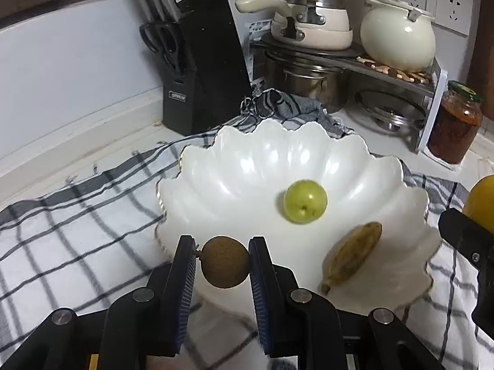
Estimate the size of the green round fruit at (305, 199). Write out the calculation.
Real size ≈ 4.7 cm
Edge pixels: (305, 179), (305, 223)
Size in pixels = 223 - 179 = 44 px
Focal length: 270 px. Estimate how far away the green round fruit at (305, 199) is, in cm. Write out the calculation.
Depth = focal length × real size / size in pixels = 270 × 4.7 / 44 = 28.8 cm
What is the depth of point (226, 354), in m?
0.20
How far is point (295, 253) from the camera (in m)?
0.27
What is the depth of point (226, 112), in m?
0.48
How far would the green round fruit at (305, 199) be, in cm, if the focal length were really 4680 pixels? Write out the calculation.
Depth = focal length × real size / size in pixels = 4680 × 4.7 / 44 = 499.9 cm
